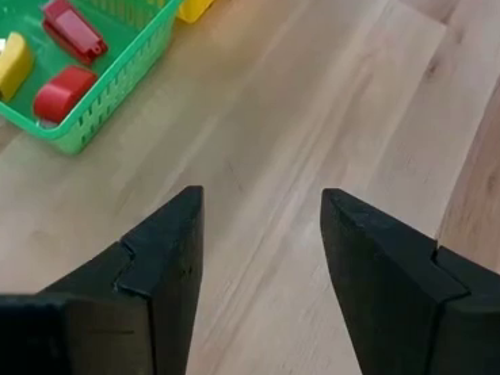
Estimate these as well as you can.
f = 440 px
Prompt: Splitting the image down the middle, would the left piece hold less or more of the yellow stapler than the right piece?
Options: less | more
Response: more

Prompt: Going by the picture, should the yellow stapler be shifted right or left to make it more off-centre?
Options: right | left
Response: left

